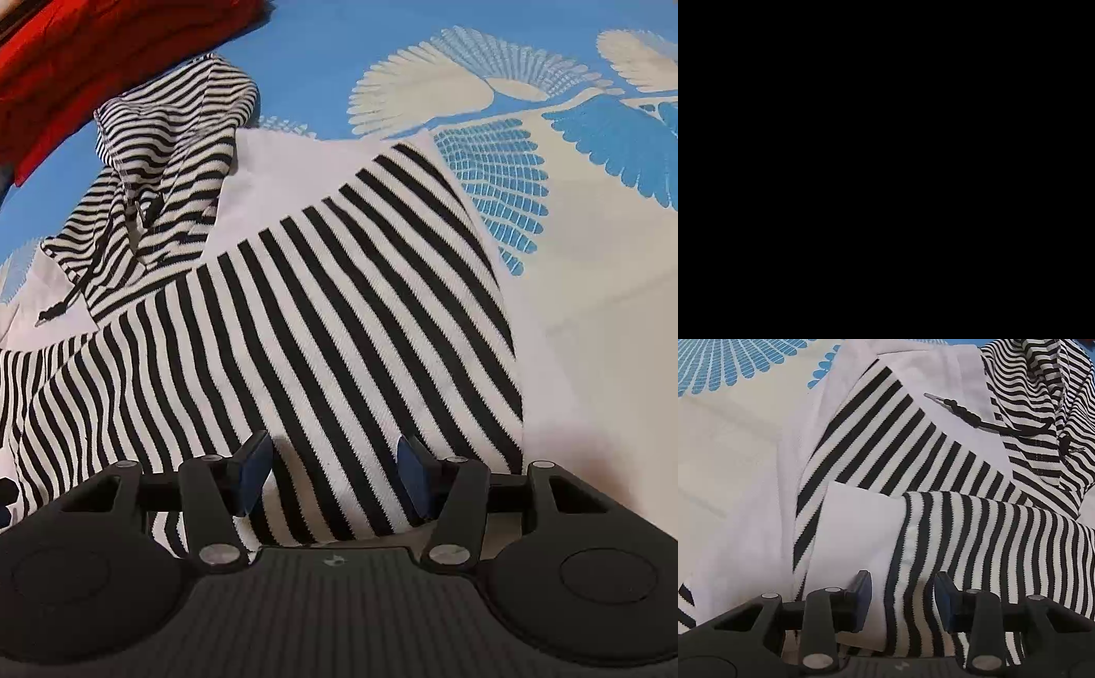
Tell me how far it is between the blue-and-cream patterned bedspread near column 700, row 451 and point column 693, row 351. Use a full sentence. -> The blue-and-cream patterned bedspread near column 700, row 451 and point column 693, row 351 are 13 cm apart.
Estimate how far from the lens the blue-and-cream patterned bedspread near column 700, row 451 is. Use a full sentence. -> Relative to the camera, the blue-and-cream patterned bedspread near column 700, row 451 sits at a depth of 19 cm.
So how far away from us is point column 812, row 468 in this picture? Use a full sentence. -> The picture puts point column 812, row 468 at a depth of 19 cm.
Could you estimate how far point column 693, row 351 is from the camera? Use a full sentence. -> From the lens, point column 693, row 351 is about 21 cm away.
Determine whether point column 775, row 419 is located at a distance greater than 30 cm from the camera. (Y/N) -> N
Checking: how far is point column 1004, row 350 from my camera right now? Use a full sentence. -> Relative to the camera, point column 1004, row 350 sits at a depth of 32 cm.
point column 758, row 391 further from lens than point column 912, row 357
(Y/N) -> N
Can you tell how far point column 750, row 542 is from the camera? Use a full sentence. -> Point column 750, row 542 lies at roughly 18 cm from the camera.
